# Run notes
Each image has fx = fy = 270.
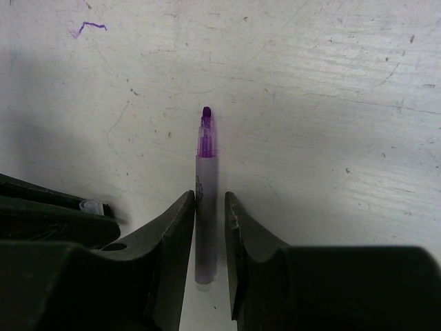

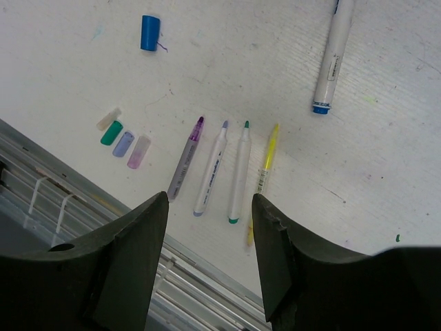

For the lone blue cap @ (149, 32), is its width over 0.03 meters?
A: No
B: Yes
A
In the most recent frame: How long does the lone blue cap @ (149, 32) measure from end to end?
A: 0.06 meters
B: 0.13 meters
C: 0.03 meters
C
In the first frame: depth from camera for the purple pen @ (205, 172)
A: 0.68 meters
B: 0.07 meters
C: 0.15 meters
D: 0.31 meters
C
